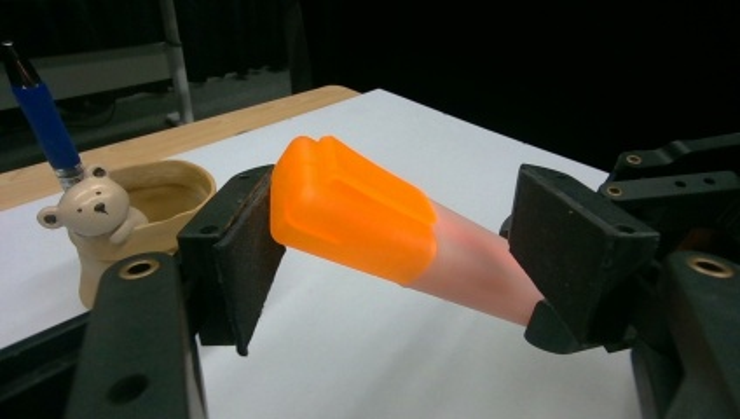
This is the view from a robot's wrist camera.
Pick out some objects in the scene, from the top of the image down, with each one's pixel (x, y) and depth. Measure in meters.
1. blue pen: [32, 95], 0.154 m
2. ceramic bear pot: [112, 217], 0.175 m

